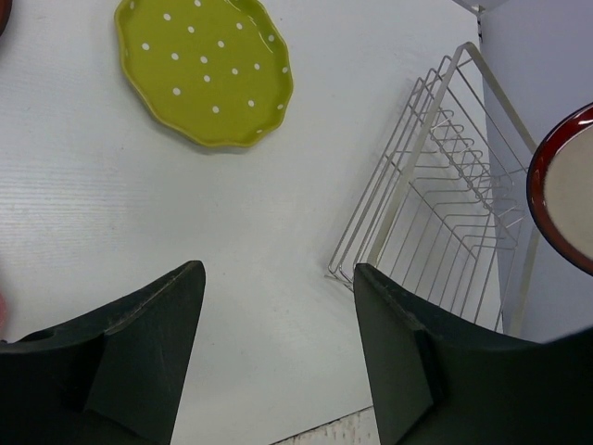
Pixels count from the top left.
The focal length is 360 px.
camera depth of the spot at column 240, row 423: 38.4 cm
